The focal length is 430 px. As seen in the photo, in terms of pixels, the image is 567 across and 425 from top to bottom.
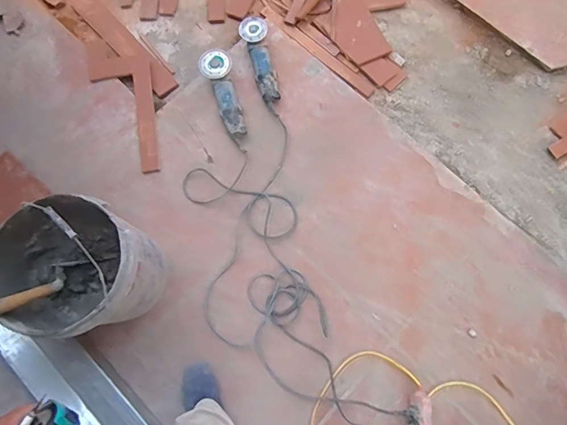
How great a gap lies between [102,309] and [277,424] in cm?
57.4

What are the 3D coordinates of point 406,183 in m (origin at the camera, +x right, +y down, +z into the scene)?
(0.387, -0.092, 1.299)

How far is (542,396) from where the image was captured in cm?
113.7

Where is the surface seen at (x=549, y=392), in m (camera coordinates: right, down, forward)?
(0.739, 0.501, 1.136)

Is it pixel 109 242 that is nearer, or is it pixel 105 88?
pixel 109 242

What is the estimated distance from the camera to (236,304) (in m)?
1.271

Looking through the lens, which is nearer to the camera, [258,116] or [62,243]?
[62,243]

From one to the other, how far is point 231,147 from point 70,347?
0.713 m

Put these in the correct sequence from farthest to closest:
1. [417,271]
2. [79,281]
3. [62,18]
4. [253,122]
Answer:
[62,18]
[253,122]
[417,271]
[79,281]

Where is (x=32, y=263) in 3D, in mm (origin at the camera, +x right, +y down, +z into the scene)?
(-612, 122, 1120)

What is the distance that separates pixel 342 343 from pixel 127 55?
117.8 centimetres

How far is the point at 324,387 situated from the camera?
118.2cm

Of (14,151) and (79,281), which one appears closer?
(79,281)

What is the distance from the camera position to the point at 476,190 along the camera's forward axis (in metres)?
1.322

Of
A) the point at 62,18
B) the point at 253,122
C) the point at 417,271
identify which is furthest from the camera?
the point at 62,18

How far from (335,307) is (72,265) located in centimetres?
69.3

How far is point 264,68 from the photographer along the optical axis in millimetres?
1388

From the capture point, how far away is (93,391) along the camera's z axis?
3.805 feet

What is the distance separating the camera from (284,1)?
156.4 cm

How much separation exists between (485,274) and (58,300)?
44.85 inches

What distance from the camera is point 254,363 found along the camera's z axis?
48.54 inches

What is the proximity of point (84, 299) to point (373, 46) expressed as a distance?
46.86 inches

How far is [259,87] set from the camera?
137.8 centimetres
